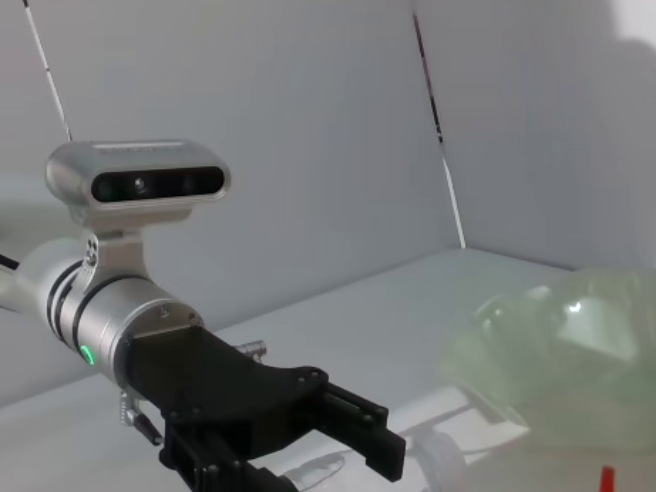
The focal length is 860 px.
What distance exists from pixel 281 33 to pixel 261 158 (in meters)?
0.136

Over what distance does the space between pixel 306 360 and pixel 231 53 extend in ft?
1.145

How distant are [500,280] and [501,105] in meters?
0.178

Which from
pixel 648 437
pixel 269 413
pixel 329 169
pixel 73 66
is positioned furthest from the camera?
pixel 329 169

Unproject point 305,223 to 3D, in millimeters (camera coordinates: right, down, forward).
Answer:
(-26, -25, 981)

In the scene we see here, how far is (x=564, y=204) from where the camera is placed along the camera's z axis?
83.4cm

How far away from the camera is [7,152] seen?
0.866 m

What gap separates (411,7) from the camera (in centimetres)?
98.2

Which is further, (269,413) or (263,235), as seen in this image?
(263,235)

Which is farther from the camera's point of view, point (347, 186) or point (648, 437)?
point (347, 186)

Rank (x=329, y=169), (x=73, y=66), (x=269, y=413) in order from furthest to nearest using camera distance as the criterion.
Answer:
1. (x=329, y=169)
2. (x=73, y=66)
3. (x=269, y=413)

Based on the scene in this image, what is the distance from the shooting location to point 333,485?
0.451 metres

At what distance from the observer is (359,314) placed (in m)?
0.884

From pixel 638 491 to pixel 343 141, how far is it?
59.0 cm

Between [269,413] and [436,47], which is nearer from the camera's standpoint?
[269,413]

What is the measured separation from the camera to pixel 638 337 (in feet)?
2.041

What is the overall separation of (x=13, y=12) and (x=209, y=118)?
216 mm

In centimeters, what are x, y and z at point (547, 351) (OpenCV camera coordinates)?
(16.0, 7.8, 63.2)

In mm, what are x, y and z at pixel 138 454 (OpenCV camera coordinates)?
(-148, 163, 676)

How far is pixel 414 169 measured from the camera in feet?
3.330

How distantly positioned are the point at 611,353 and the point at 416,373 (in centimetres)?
15.4

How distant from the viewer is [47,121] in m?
0.874

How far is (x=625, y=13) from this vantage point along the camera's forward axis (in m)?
0.684
